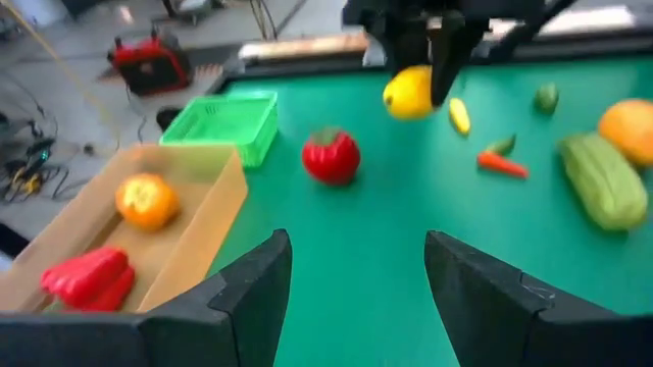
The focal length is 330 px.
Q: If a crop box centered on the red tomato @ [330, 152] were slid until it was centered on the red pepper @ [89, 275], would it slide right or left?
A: Left
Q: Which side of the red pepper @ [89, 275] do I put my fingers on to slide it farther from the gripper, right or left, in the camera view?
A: Right
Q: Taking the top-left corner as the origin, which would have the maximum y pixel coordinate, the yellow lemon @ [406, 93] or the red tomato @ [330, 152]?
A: The red tomato
